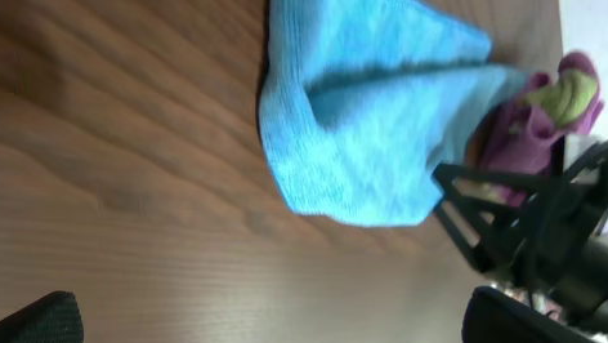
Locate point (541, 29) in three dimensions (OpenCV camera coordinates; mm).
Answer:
(282, -170, 520)

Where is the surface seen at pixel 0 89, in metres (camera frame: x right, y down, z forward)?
(-0.088, -0.024, 0.112)

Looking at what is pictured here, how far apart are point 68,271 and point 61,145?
2.00 inches

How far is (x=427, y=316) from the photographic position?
23.60 inches

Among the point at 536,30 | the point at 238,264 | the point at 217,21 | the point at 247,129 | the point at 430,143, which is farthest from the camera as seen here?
the point at 536,30

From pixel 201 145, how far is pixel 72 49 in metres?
0.067

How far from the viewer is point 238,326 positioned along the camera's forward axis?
251 mm

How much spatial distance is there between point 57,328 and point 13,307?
72 mm

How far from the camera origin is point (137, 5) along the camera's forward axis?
13.5 centimetres

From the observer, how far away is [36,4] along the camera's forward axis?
0.112 meters

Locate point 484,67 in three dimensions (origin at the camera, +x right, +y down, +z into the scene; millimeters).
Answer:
(159, -92, 383)

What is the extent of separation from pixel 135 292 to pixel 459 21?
29.1 centimetres

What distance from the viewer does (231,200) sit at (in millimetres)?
206

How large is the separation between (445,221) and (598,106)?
0.294 m

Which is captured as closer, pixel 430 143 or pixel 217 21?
pixel 217 21

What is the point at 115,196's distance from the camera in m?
0.155

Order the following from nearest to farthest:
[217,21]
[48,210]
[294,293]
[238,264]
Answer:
1. [48,210]
2. [217,21]
3. [238,264]
4. [294,293]

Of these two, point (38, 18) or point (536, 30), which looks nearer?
point (38, 18)

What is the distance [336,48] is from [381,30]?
1.70 inches

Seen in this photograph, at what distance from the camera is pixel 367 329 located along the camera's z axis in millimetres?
429

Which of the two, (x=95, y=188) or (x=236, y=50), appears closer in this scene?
(x=95, y=188)

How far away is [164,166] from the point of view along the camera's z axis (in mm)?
167

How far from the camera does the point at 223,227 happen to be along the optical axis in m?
0.209
